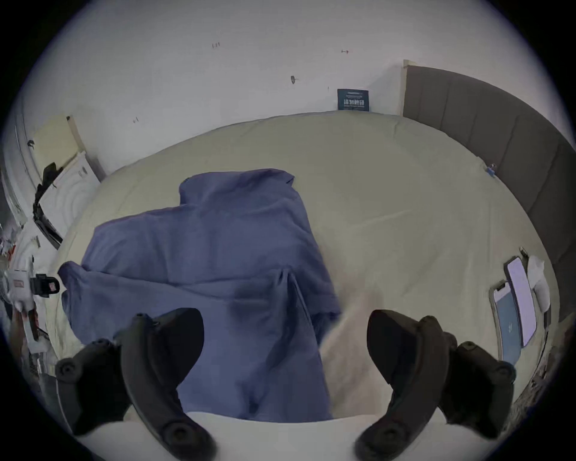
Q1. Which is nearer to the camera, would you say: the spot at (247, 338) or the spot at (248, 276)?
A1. The spot at (247, 338).

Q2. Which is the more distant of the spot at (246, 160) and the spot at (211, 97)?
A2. The spot at (211, 97).

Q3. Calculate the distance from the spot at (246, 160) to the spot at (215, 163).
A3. 9.7 centimetres.

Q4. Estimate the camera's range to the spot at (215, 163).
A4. 41.7 centimetres.

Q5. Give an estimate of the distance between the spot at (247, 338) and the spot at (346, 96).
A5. 103.9 centimetres.

